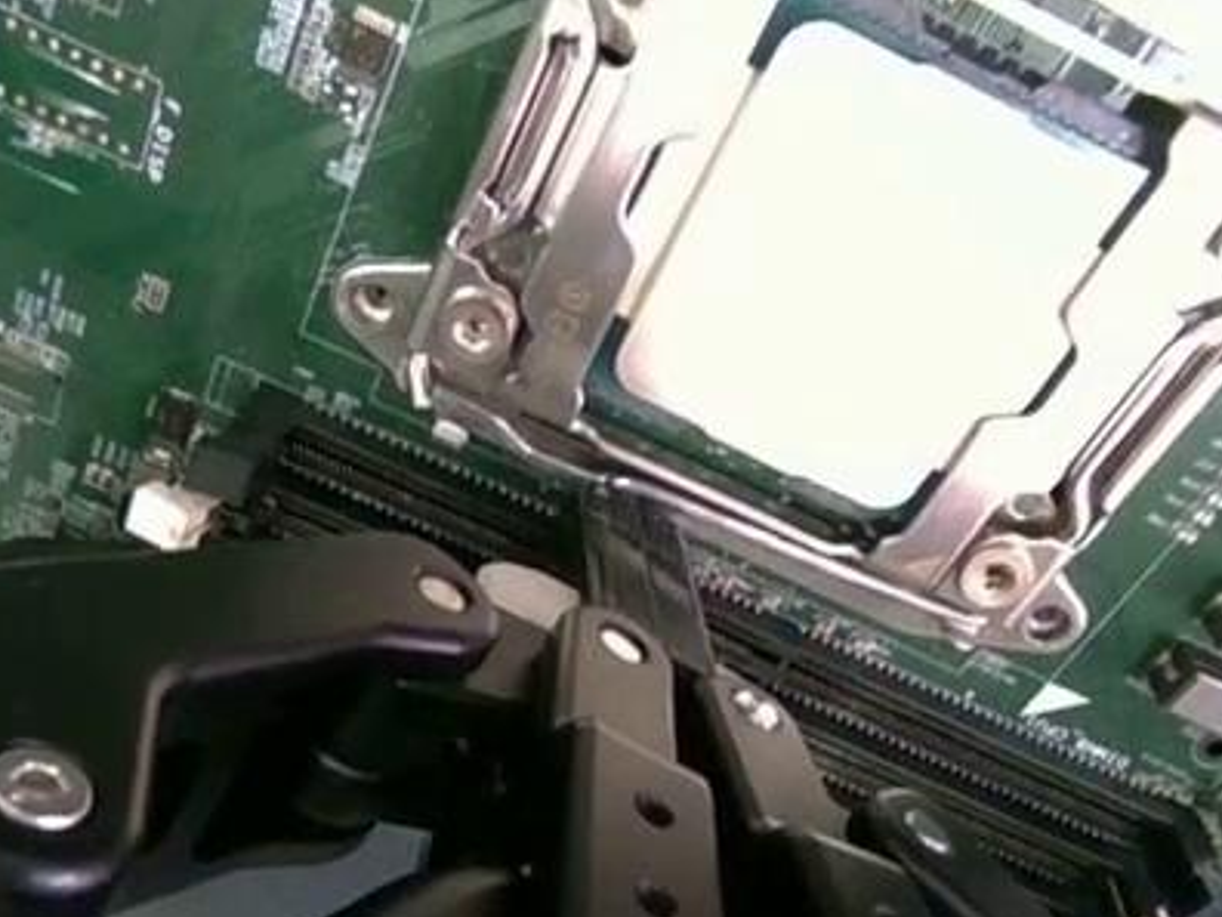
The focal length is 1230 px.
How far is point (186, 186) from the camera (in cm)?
14.1
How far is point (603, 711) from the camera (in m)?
0.106
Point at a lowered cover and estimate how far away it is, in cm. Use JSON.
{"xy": [523, 208], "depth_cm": 13.1}
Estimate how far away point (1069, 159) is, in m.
0.120
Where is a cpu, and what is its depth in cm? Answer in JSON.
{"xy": [877, 242], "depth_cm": 12.6}
